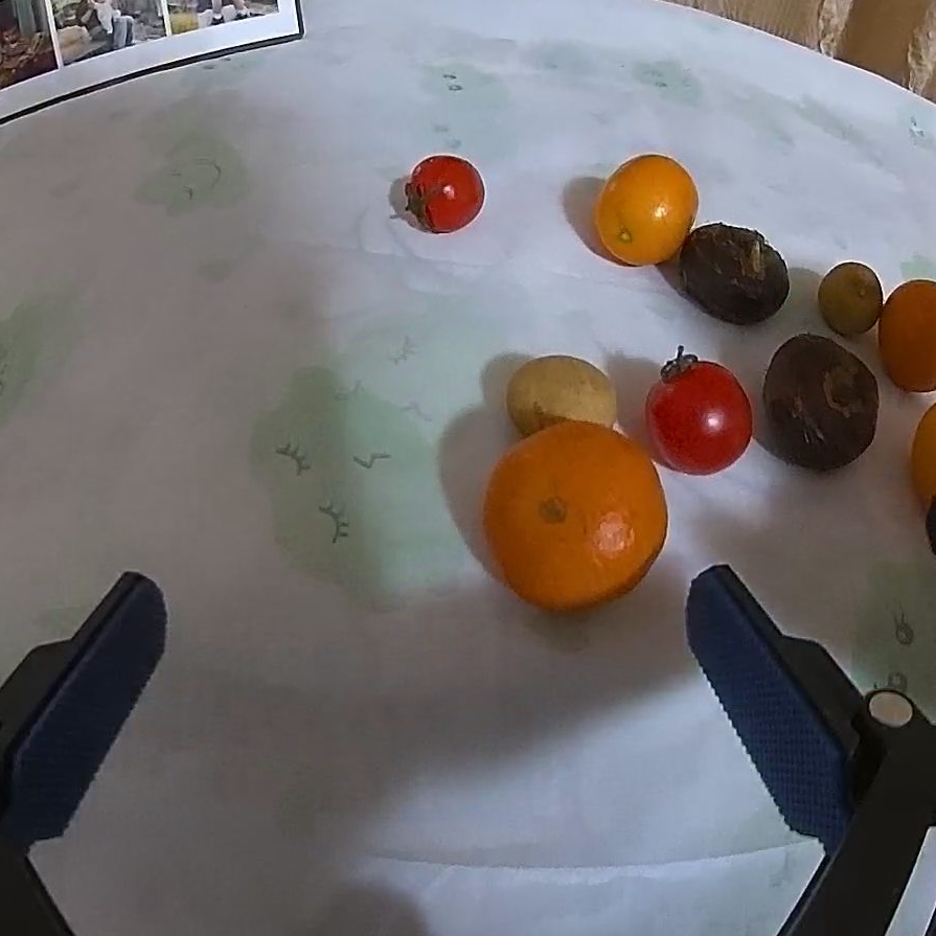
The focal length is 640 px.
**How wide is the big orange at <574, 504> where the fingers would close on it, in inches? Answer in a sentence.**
The width of the big orange at <574, 504> is 1.5 inches.

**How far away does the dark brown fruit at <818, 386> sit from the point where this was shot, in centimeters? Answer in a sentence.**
The dark brown fruit at <818, 386> is at a depth of 15.7 centimeters.

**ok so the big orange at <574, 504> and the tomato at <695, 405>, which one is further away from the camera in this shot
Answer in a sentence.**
Out of the big orange at <574, 504> and the tomato at <695, 405>, the one further from the camera is the tomato.

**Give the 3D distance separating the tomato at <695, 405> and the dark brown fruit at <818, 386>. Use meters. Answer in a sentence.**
The 3D distance between the tomato at <695, 405> and the dark brown fruit at <818, 386> comes to 0.045 meters.

